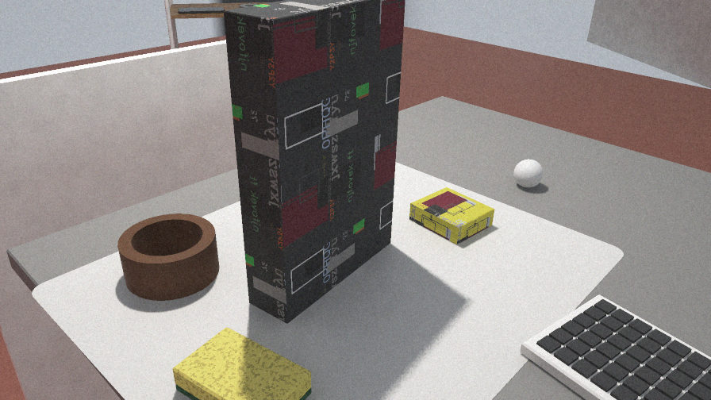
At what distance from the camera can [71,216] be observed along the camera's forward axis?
2.951 feet

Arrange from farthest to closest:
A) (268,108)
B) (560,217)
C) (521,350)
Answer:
(560,217), (521,350), (268,108)

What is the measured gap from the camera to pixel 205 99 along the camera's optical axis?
1.004 m

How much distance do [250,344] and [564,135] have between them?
0.769 meters

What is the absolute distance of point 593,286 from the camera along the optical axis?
0.638 m

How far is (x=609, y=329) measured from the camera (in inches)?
21.57

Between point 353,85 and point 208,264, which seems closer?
point 353,85

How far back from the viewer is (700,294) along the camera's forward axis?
628mm

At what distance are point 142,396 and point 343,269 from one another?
24.2 centimetres

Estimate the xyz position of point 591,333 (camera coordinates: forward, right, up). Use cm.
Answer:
(54.2, 22.8, -12.9)

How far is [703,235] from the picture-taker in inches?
29.19

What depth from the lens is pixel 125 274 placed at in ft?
1.979

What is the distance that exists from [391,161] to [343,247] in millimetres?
114

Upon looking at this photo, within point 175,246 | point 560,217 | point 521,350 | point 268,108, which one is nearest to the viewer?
point 268,108

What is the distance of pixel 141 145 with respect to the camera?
3.103 feet

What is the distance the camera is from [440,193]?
0.774m

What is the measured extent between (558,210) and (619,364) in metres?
0.317

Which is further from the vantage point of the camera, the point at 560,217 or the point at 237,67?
the point at 560,217

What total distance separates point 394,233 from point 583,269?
232mm

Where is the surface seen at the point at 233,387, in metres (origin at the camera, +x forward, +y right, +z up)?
(0.463, -0.100, -0.155)

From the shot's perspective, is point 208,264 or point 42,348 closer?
point 208,264

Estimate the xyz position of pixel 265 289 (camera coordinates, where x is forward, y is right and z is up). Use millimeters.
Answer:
(570, -91, -91)

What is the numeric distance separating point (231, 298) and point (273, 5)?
1.005 feet
